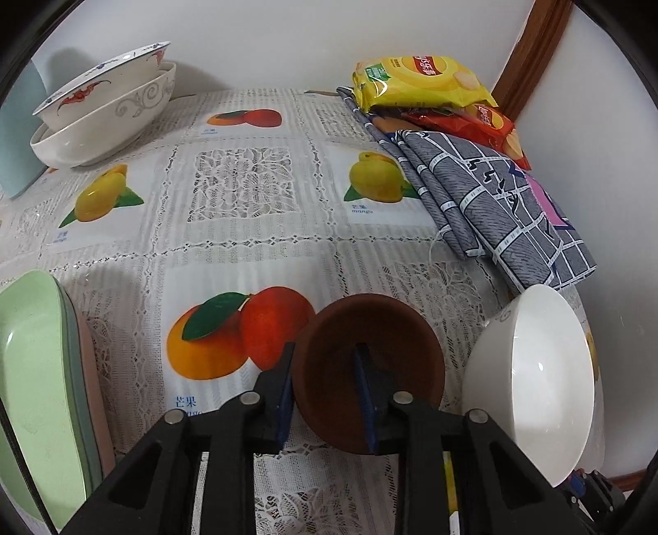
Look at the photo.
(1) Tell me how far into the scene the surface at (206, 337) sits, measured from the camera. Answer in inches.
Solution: Looks like 4.7 in.
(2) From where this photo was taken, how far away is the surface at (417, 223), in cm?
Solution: I'd say 19.2 cm.
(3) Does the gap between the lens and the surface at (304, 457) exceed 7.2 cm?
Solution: yes
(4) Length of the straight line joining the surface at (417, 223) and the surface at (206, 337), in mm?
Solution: ~173 mm
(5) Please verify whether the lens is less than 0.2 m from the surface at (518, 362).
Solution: yes
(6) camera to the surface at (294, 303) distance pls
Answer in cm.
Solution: The depth is 13.8 cm.
